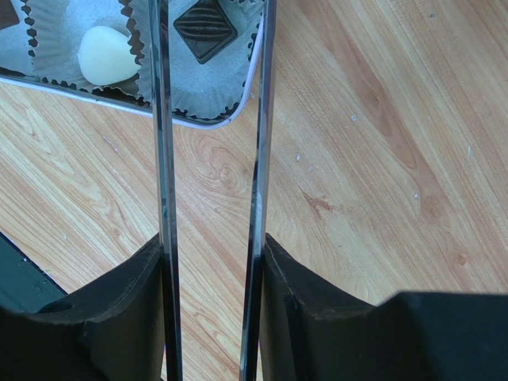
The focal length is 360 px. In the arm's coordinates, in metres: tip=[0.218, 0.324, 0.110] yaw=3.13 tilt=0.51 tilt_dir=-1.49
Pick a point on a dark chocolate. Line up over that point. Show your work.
Dark chocolate: at (203, 25)
Going straight down, the gripper lands at: (219, 171)
Error right in the image ≈ -0.007 m
Error up in the image ≈ 0.086 m
Image right, in the arm's axes = (cos(yaw), sin(yaw)) = (cos(3.13), sin(3.13)) = (-1.000, 0.012)
Image up, in the arm's axes = (-sin(yaw), cos(yaw)) = (-0.012, -1.000)
Move = error right × image right + error up × image up = -0.007 × (-1.000, 0.012) + 0.086 × (-0.012, -1.000) = (0.006, -0.086) m
New position = tip + move = (0.218, 0.324) + (0.006, -0.086) = (0.224, 0.238) m
Length of the move = √(0.006² + (-0.086)²) = 0.086 m
Lined up before moving (within 0.02 m)? 0.086 ≥ 0.02, so no
